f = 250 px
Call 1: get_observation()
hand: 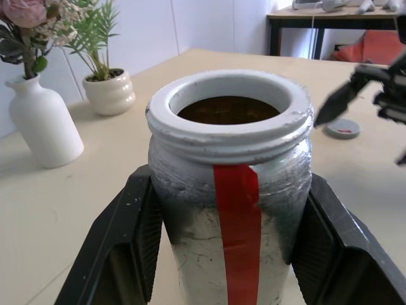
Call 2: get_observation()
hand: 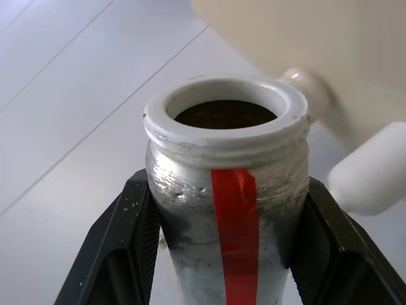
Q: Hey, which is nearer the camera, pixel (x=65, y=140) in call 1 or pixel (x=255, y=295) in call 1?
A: pixel (x=255, y=295) in call 1
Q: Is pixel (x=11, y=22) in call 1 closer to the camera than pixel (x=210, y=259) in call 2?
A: No
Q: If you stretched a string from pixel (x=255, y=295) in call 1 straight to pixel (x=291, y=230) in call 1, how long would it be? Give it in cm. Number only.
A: 3.0
